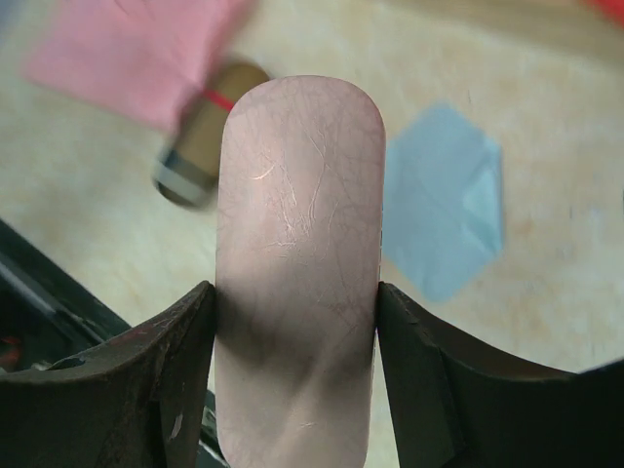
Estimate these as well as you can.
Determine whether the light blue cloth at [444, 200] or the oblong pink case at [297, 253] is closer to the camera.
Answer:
the oblong pink case
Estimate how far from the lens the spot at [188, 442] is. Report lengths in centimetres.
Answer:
10.5 centimetres
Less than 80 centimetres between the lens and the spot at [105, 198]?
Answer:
yep
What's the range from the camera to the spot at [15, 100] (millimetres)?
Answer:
479 millimetres
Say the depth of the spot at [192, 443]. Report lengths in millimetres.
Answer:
110 millimetres
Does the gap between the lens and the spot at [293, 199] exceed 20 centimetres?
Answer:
nope
